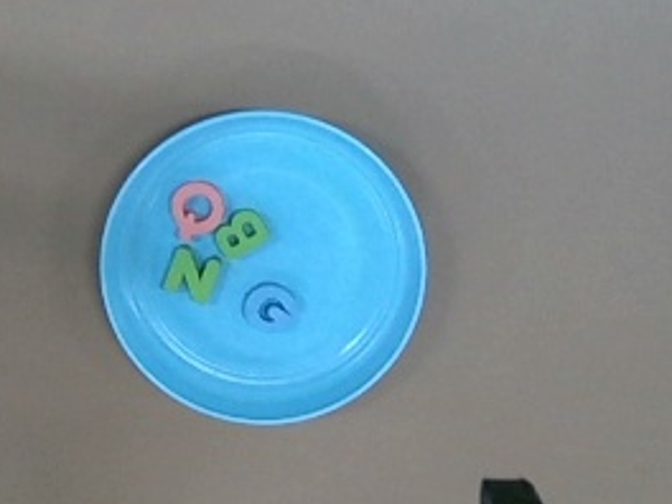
Operator: Suppose the photo fades out column by column, beginning on the right. Is the uppercase letters gone before the middle of the picture?
Robot: no
Operator: Sorting the image centre and the uppercase letters by x ascending, which comes first, the centre or the object?
Robot: the object
